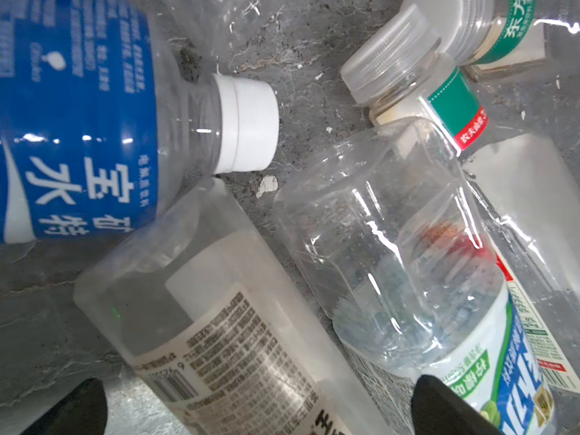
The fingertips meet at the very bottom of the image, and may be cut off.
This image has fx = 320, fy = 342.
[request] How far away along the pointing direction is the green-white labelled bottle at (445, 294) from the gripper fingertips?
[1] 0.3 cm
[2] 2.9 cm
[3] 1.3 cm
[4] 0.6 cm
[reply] 2
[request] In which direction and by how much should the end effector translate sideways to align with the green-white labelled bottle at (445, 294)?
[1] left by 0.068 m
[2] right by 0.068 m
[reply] 2
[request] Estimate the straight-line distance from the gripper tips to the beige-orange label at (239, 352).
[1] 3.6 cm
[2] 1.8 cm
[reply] 2
